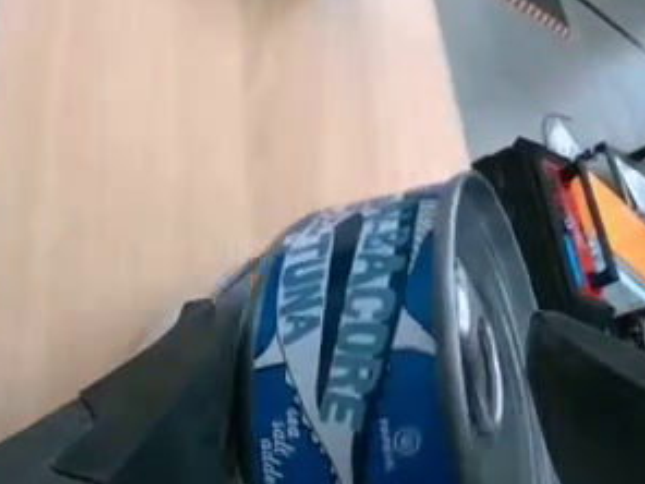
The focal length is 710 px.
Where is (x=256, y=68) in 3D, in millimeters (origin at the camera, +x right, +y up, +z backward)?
(-22, 57, -230)

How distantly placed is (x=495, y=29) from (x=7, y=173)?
9.738 ft

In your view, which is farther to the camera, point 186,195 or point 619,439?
point 186,195

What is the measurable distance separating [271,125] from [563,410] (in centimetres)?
14.3

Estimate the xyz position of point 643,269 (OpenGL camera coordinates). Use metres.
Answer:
(1.038, -0.087, -2.267)

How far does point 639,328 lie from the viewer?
2.56 metres

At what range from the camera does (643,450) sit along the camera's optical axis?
8.3cm

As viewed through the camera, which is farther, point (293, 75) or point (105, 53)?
point (293, 75)

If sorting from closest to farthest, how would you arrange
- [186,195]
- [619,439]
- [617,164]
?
[619,439] → [186,195] → [617,164]

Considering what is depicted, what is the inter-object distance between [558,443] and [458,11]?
2.81m

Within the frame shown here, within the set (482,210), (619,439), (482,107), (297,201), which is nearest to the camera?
(619,439)

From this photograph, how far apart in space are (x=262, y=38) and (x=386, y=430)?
17.5cm

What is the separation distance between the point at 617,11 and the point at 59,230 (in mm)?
4526

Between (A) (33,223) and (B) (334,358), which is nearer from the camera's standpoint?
(B) (334,358)

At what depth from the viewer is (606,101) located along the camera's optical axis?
3.48 meters

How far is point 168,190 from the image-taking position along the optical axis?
0.18m

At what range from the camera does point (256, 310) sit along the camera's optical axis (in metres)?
0.11

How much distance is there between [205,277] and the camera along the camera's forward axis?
18.1cm

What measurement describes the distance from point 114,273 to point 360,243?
0.08m

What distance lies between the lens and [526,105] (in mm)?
2792

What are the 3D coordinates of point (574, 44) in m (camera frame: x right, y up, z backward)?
(1.256, 0.984, -3.469)

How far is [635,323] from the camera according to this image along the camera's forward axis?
101.28 inches

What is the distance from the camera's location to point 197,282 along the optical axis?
0.18 m
